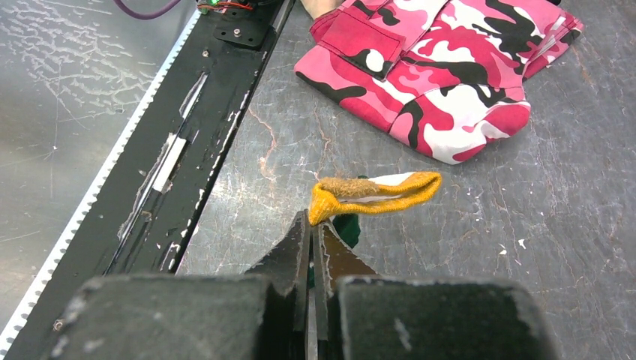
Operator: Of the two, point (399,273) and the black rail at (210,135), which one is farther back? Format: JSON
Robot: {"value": "black rail at (210,135)"}
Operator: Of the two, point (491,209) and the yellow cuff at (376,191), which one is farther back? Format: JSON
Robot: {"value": "point (491,209)"}
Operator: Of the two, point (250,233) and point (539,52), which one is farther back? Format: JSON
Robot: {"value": "point (539,52)"}
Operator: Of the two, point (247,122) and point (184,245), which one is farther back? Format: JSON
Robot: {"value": "point (247,122)"}
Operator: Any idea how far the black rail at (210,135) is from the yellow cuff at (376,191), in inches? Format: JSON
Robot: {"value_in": 12.4}
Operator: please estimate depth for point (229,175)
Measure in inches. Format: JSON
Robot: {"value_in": 14.9}
